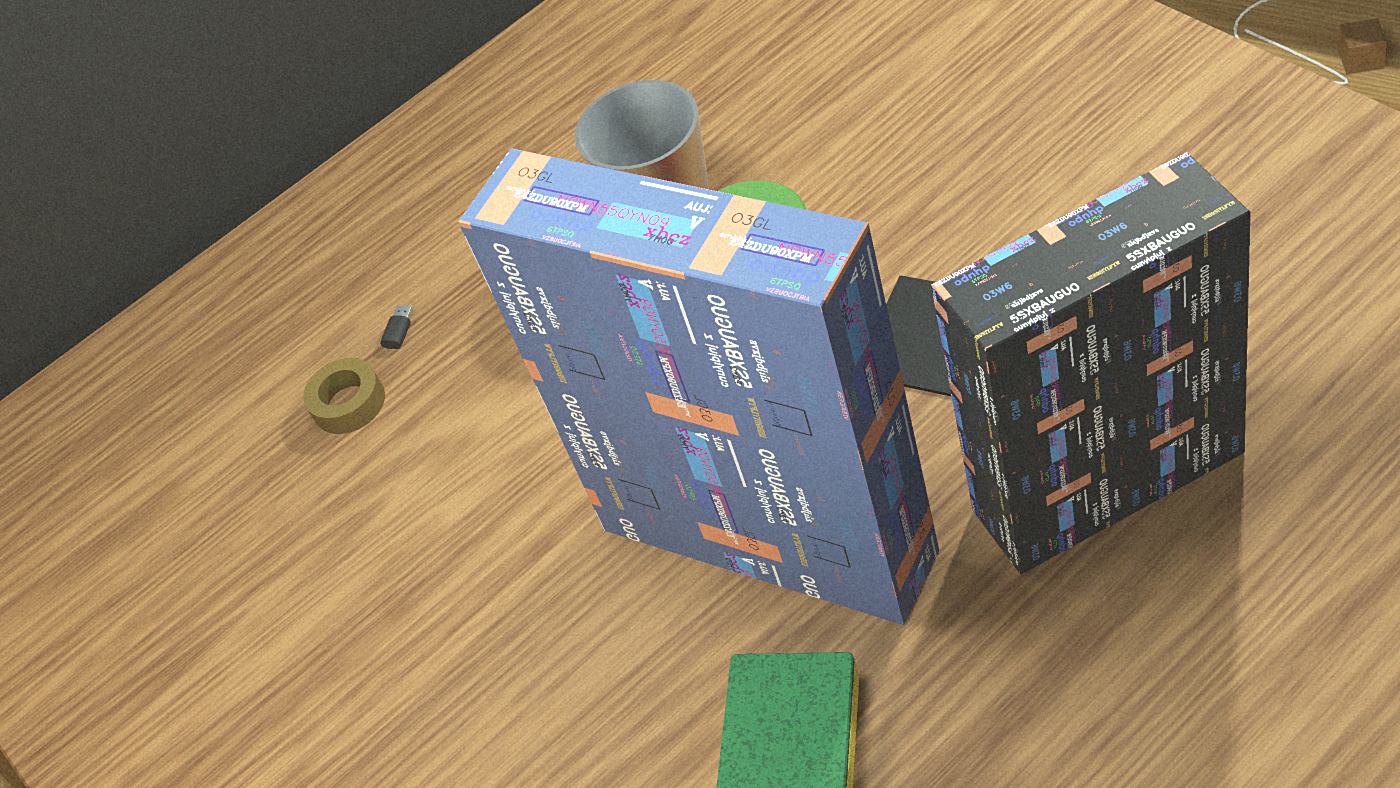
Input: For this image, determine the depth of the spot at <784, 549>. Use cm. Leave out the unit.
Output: 104.3
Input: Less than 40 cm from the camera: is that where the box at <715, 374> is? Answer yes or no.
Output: No.
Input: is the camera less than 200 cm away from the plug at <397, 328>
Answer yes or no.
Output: Yes.
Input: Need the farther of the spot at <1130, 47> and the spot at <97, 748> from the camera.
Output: spot at <1130, 47>
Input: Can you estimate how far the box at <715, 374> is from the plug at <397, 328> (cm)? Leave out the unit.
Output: 43.3
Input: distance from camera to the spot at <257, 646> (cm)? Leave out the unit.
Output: 114.8
